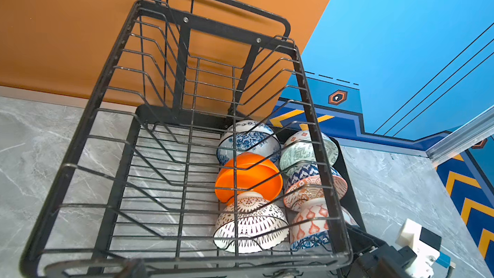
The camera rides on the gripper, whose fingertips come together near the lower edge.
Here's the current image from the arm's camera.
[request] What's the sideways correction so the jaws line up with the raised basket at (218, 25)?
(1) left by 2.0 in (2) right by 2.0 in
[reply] 1
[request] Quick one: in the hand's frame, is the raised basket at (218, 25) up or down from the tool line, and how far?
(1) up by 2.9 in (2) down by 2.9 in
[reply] 1
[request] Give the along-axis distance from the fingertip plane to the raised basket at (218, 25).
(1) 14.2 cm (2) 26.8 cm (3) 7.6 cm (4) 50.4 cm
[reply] 2
